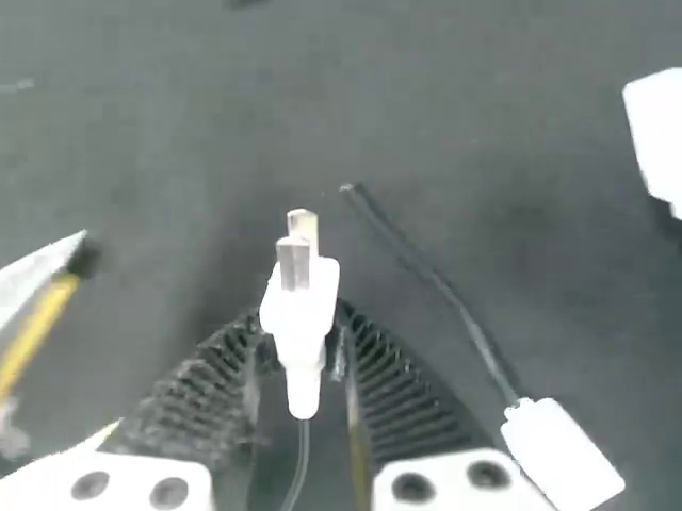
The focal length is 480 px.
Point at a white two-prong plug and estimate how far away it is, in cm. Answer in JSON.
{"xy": [301, 289], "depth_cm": 10.9}
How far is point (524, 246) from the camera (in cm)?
21.3
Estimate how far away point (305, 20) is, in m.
0.201
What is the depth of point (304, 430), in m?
0.244
